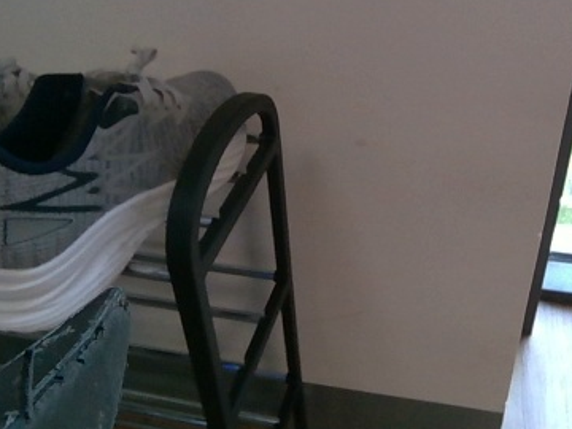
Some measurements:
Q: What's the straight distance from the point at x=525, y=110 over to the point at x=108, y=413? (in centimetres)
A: ~51.6 cm.
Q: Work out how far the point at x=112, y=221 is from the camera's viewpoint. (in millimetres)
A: ~395 mm.
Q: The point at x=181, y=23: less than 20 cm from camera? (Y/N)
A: N.
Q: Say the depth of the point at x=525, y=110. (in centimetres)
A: ~53.9 cm.
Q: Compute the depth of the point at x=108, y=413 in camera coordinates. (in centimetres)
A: ~9.7 cm.
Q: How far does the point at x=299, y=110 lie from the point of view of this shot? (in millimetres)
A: ~588 mm.
